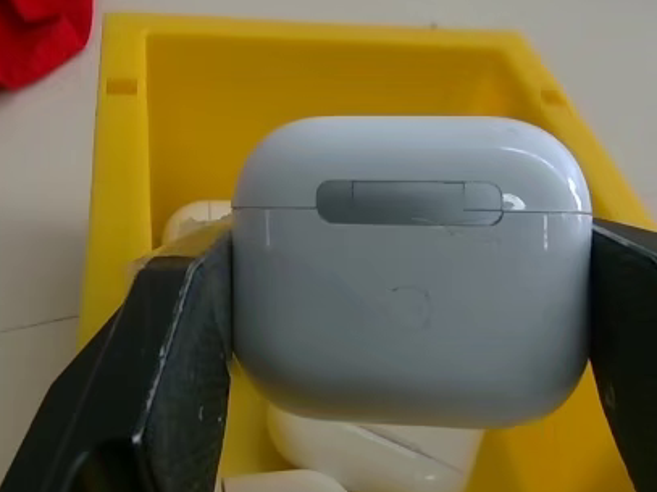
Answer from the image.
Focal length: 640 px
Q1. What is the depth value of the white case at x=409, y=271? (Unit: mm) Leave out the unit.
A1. 85

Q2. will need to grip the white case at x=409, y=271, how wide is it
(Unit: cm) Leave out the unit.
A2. 4.9

